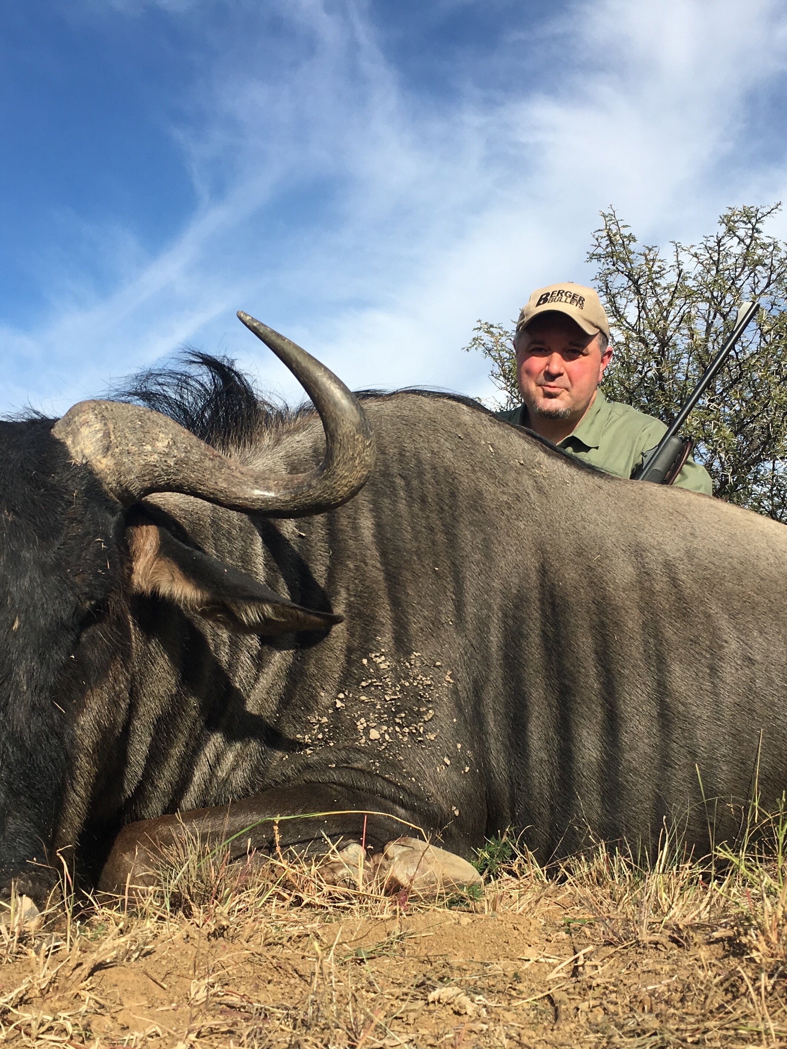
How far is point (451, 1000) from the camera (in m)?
2.139
